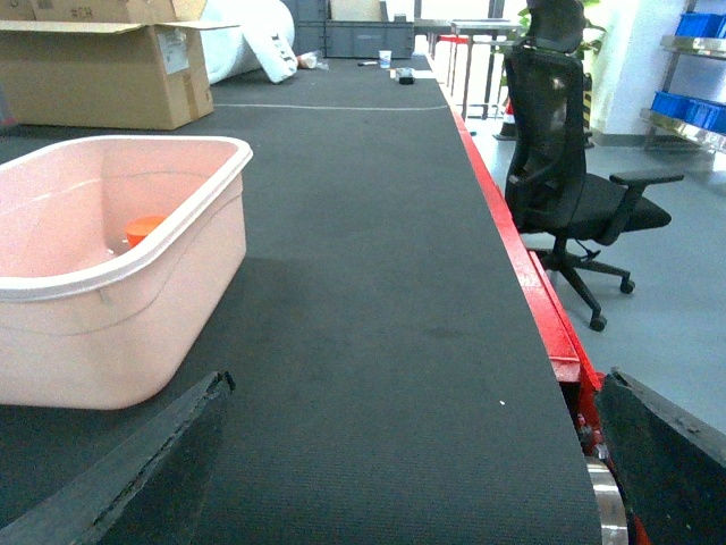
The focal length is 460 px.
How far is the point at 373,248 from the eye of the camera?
0.63m

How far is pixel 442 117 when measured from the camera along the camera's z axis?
4.381 ft

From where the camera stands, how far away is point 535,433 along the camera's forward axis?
1.189 ft

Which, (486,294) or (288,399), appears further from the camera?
(486,294)

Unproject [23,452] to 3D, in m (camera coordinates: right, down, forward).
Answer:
(-0.261, 0.128, 0.341)

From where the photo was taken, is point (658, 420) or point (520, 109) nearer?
point (658, 420)

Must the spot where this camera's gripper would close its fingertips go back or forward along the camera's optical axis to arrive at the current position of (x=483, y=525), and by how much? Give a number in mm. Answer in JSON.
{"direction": "forward", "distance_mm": 204}

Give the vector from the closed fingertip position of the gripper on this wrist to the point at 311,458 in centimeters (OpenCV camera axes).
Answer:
(-5.4, 10.9, 24.1)

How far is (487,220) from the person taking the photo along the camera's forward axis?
2.356 ft

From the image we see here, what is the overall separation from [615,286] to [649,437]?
86.47 inches

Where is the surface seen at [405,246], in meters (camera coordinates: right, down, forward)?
(0.049, -0.050, 0.635)

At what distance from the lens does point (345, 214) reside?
735 millimetres

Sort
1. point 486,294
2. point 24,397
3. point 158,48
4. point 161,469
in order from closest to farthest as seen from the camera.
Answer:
1. point 161,469
2. point 24,397
3. point 486,294
4. point 158,48

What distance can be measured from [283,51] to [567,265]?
1.50 meters

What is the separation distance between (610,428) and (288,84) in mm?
1977

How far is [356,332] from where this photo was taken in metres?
0.46

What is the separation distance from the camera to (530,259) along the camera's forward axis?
24.12 inches

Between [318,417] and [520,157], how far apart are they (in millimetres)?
1627

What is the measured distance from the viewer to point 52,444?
1.138ft

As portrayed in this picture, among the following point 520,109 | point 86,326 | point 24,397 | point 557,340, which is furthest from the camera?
point 520,109

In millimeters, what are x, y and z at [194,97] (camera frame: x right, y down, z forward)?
(-488, -516, 1257)

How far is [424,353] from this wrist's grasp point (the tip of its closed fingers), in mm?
342

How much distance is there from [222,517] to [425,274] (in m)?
0.35

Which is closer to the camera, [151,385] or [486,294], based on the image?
[151,385]

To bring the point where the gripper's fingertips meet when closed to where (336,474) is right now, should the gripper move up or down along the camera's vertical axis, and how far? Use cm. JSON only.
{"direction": "down", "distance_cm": 11.7}

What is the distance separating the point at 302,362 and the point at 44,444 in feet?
0.68

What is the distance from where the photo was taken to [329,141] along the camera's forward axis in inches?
43.33
